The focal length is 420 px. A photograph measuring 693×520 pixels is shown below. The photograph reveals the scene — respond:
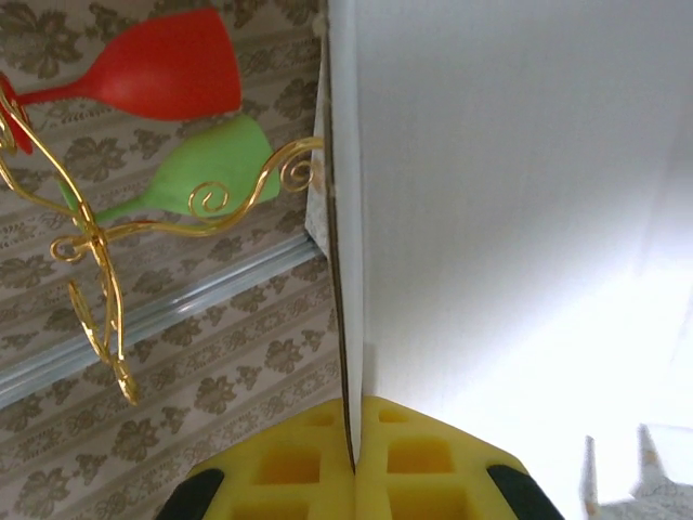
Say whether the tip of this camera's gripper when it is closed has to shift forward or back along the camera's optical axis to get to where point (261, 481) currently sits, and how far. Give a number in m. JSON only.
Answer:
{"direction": "back", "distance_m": 0.029}

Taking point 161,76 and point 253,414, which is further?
point 253,414

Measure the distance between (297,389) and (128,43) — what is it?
590 millimetres

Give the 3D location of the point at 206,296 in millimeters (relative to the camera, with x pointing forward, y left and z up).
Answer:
(797, 270, -69)

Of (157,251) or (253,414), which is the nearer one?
(157,251)

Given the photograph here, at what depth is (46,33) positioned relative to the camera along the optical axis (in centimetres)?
36.5

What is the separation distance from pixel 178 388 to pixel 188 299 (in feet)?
0.52

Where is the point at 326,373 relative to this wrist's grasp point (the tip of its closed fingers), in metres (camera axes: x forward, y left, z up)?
(0.680, 0.044, -0.172)

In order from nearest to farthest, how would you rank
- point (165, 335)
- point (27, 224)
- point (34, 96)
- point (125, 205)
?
1. point (34, 96)
2. point (125, 205)
3. point (27, 224)
4. point (165, 335)

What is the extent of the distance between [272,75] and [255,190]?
0.24m

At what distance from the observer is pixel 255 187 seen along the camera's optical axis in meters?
0.37

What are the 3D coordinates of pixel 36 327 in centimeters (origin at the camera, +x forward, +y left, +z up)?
(63.1, 47.4, -10.3)

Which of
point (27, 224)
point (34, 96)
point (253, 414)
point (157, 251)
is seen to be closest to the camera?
point (34, 96)

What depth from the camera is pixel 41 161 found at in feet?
1.47

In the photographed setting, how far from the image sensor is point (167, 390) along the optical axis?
71.5cm

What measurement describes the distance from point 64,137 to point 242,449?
49.4 cm

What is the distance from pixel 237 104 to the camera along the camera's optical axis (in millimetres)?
366

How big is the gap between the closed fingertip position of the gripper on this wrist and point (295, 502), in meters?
0.04

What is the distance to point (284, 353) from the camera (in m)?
0.78

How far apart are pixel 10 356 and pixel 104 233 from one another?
1.677 feet

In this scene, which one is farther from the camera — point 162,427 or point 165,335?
point 165,335

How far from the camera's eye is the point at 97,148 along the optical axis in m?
0.47

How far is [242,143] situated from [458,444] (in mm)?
349

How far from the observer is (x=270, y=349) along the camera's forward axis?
2.564ft

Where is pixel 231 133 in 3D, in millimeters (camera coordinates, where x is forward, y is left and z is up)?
(372, 105, 111)

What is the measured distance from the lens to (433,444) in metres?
0.07

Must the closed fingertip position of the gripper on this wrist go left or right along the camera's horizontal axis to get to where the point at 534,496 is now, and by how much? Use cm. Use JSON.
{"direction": "right", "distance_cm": 2.3}
